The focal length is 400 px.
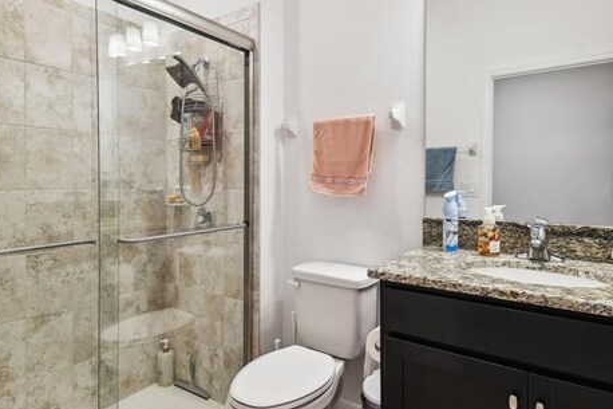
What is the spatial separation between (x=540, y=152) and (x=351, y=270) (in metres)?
0.92

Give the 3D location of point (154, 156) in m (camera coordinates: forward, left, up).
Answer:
(1.75, 0.66, 0.21)

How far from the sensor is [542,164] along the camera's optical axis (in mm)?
1498

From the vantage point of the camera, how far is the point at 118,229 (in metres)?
1.63

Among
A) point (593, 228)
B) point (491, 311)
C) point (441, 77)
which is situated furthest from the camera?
point (441, 77)

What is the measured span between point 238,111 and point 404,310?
131cm

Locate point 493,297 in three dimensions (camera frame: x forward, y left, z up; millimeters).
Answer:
(1084, -502, -245)

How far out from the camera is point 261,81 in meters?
2.04

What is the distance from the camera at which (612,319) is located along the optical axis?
0.95 m

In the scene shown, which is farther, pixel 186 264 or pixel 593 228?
pixel 186 264

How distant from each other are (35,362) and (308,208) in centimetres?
143

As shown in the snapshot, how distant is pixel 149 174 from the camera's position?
1716 mm

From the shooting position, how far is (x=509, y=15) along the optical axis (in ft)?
4.97

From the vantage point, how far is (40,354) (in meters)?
1.90

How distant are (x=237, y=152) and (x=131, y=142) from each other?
1.80 ft

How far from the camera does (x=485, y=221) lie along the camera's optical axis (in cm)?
153

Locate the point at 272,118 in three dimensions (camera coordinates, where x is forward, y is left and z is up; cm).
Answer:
(209, 18, 46)

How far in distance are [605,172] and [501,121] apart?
1.30 feet

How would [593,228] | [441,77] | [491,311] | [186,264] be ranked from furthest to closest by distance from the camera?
[186,264] → [441,77] → [593,228] → [491,311]

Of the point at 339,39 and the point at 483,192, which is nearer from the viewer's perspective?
the point at 483,192

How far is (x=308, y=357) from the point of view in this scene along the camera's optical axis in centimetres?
172

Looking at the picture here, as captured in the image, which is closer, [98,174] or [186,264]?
[98,174]

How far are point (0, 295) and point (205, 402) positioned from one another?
1051 mm
